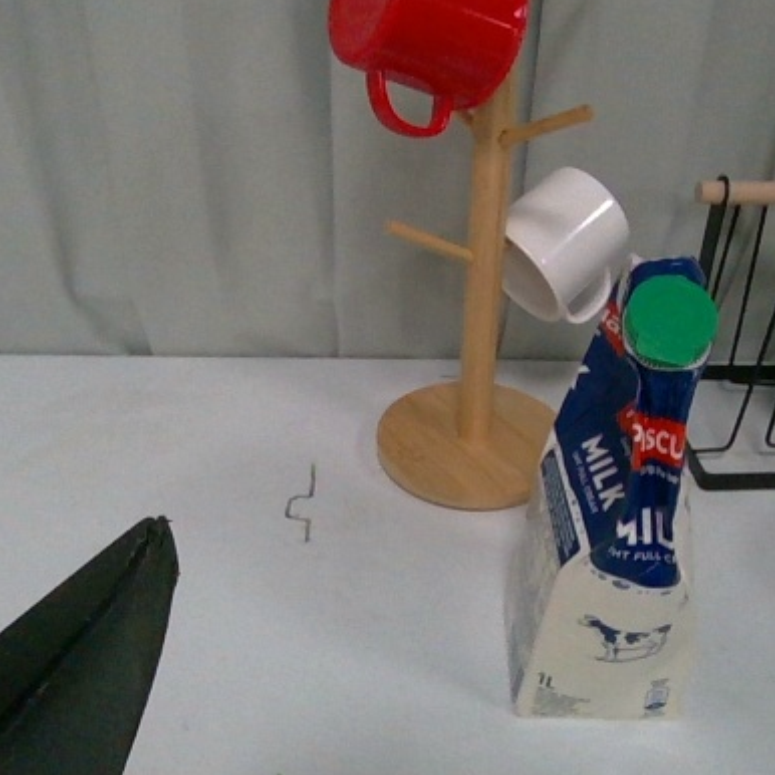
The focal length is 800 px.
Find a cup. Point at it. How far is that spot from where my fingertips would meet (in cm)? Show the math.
Where the fingertips would meet: pixel (484, 526), depth ≈ 10.2 cm
Cup: pixel (428, 13), depth ≈ 34.4 cm
Forward = object depth - fingertip depth = 34.4 - 10.2 = 24.2 cm
Right of the fingertips ≈ -0.3 cm
Down from the fingertips ≈ -17.0 cm
Distance = sqrt(forward^2 + right^2 + down^2) = sqrt(24.2^2 + (-0.3)^2 + (-17.0)^2) = 29.6 cm
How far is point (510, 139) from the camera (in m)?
0.409
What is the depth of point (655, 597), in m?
0.291
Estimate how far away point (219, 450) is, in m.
0.526
